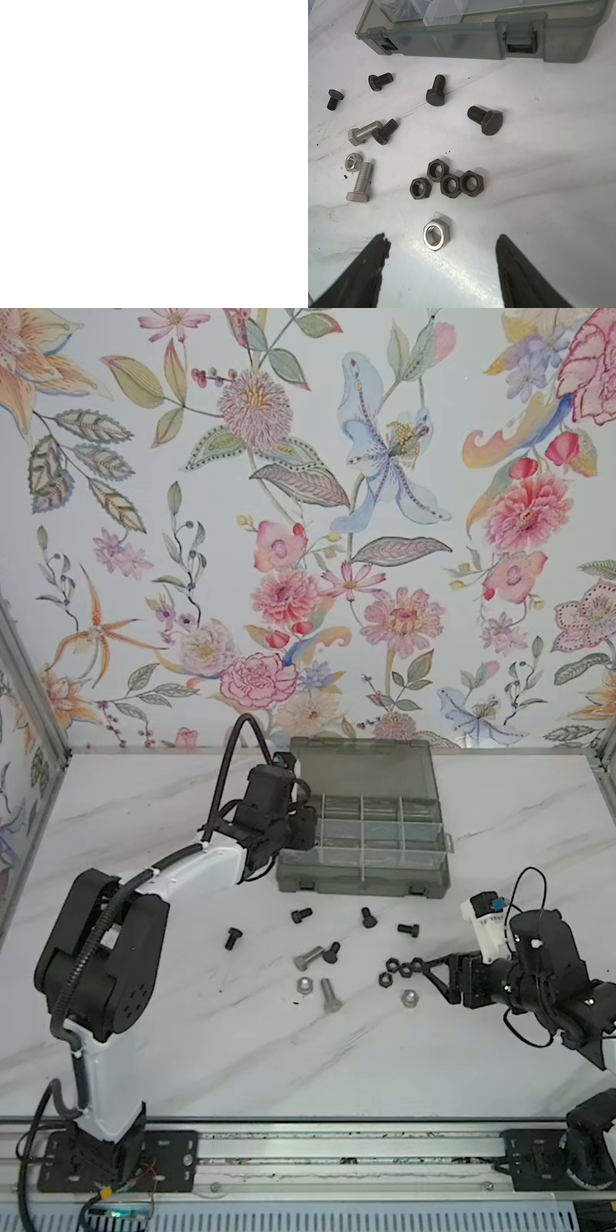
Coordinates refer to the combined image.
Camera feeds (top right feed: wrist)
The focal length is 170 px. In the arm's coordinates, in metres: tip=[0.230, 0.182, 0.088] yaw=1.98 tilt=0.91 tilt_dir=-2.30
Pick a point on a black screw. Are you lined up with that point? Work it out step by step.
Black screw: at (385, 131)
Where the gripper would land if it went straight down: (476, 228)
Gap right in the picture ~ -0.111 m
Gap up in the picture ~ 0.108 m
Picture right, in the arm's axes = (cos(yaw), sin(yaw)) = (cos(1.98), sin(1.98)) = (-0.398, 0.917)
Picture up, in the arm's axes = (-sin(yaw), cos(yaw)) = (-0.917, -0.398)
Move = gap right * picture right + gap up * picture up = -0.111 * (-0.398, 0.917) + 0.108 * (-0.917, -0.398) = (-0.055, -0.145) m
Goal = tip + move = (0.230, 0.182) + (-0.055, -0.145) = (0.175, 0.037) m
Length of the move = sqrt((-0.055)**2 + (-0.145)**2) = 0.155 m
Lined up (within 0.02 m)? 0.155 >= 0.02, so no
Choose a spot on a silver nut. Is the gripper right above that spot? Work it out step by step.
Silver nut: at (436, 237)
Where the gripper would land if it went straight down: (476, 228)
Gap right in the picture ~ -0.041 m
Gap up in the picture ~ -0.009 m
Picture right, in the arm's axes = (cos(yaw), sin(yaw)) = (cos(1.98), sin(1.98)) = (-0.398, 0.917)
Picture up, in the arm's axes = (-sin(yaw), cos(yaw)) = (-0.917, -0.398)
Move = gap right * picture right + gap up * picture up = -0.041 * (-0.398, 0.917) + (-0.009) * (-0.917, -0.398) = (0.025, -0.034) m
Goal = tip + move = (0.230, 0.182) + (0.025, -0.034) = (0.255, 0.148) m
Length of the move = sqrt(0.025**2 + (-0.034)**2) = 0.042 m
Lined up (within 0.02 m)? 0.042 >= 0.02, so no
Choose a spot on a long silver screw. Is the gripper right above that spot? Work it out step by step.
Long silver screw: at (360, 182)
Where the gripper would land if it went straight down: (476, 228)
Gap right in the picture ~ -0.149 m
Gap up in the picture ~ 0.047 m
Picture right, in the arm's axes = (cos(yaw), sin(yaw)) = (cos(1.98), sin(1.98)) = (-0.398, 0.917)
Picture up, in the arm's axes = (-sin(yaw), cos(yaw)) = (-0.917, -0.398)
Move = gap right * picture right + gap up * picture up = -0.149 * (-0.398, 0.917) + 0.047 * (-0.917, -0.398) = (0.016, -0.155) m
Goal = tip + move = (0.230, 0.182) + (0.016, -0.155) = (0.246, 0.027) m
Length of the move = sqrt(0.016**2 + (-0.155)**2) = 0.156 m
Lined up (within 0.02 m)? 0.156 >= 0.02, so no
